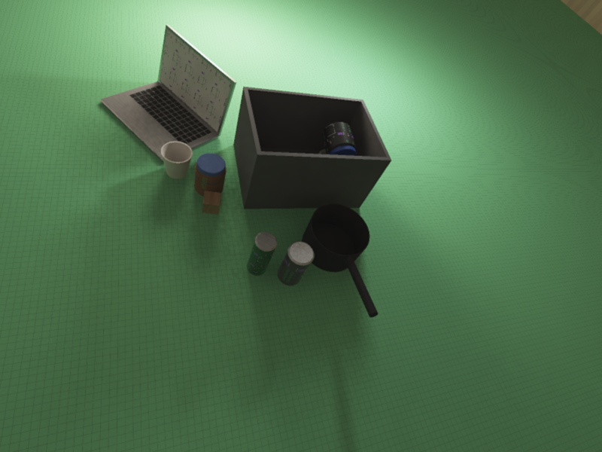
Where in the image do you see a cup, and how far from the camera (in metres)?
(176, 155), 1.022 metres

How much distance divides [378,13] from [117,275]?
2058 millimetres

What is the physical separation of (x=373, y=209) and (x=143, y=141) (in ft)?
2.430

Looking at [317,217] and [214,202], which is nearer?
[214,202]

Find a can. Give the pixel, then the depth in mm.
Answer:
(295, 263), 831 mm

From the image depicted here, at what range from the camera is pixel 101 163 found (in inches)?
38.49

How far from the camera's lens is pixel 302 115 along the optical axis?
1.105m

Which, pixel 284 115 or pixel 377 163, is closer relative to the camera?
pixel 377 163

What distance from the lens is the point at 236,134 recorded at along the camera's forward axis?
109.8cm

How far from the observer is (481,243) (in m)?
1.221

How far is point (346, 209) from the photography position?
1016mm

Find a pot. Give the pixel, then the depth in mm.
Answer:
(341, 239), 1055 mm

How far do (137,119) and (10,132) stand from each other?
0.319m

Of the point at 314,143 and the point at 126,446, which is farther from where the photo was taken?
the point at 314,143

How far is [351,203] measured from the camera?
1122mm

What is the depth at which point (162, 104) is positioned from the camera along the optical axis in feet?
3.786

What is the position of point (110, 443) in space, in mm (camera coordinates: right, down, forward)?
(-347, 395, 647)

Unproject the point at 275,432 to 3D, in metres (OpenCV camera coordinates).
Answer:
(-0.053, 0.423, 0.730)

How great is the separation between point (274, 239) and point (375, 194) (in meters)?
0.514

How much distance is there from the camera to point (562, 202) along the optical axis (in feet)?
4.938
